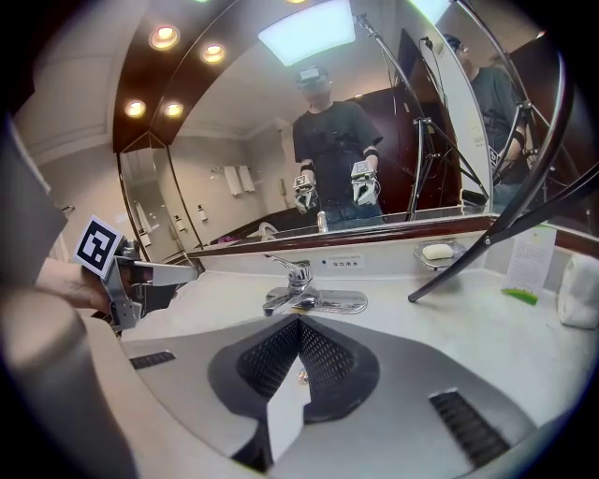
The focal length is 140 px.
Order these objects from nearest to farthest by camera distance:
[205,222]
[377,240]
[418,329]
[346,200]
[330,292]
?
[418,329]
[377,240]
[330,292]
[346,200]
[205,222]

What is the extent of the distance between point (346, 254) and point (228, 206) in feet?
5.23

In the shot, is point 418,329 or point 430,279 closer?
point 418,329

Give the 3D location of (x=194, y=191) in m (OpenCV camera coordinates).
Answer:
(-1.078, -0.516, 1.186)

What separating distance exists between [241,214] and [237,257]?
4.213ft

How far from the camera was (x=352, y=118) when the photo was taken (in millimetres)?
615

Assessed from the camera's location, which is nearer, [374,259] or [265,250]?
[374,259]

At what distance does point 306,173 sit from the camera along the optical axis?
2.698 feet

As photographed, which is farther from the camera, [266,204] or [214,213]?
[266,204]

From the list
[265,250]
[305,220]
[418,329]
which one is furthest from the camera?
[305,220]

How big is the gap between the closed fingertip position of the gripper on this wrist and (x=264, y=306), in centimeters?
13.7

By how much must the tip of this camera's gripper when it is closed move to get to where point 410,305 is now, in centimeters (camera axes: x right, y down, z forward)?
(21.9, 7.0, 11.5)

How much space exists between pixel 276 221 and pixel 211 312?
175.2 centimetres

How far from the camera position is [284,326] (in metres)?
0.09

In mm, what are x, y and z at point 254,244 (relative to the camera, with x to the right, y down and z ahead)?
(-164, 8, 482)

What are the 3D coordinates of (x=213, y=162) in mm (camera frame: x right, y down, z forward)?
(-1010, -929, 1362)

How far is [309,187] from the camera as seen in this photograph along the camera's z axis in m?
0.67

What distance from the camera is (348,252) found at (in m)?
0.34

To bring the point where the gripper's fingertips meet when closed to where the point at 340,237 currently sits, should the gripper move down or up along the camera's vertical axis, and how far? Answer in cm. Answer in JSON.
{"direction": "up", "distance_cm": 6.5}

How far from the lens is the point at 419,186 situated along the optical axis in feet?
1.10

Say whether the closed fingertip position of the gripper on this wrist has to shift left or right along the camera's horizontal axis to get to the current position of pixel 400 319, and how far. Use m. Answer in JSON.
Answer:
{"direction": "right", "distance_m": 0.186}

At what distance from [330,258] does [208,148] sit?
1.87m

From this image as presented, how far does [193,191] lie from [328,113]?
4.495 feet

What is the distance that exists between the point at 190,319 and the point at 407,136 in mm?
1670

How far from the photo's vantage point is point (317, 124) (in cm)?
68.9

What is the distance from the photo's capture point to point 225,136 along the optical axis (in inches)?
56.76

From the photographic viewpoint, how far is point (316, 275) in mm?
408
